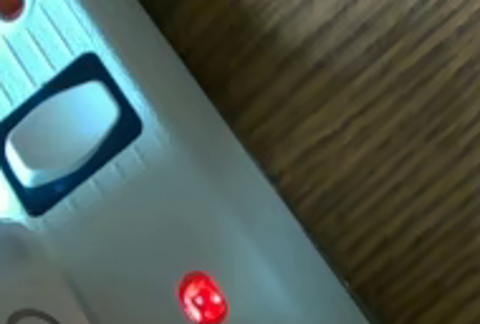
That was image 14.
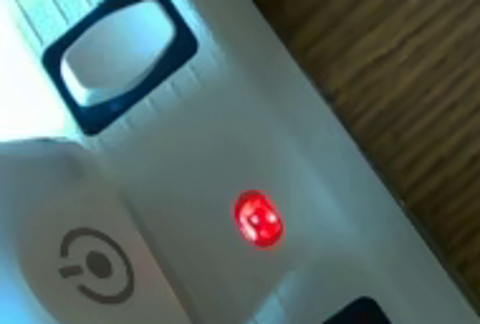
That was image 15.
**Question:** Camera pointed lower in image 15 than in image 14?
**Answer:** yes

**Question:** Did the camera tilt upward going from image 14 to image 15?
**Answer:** no

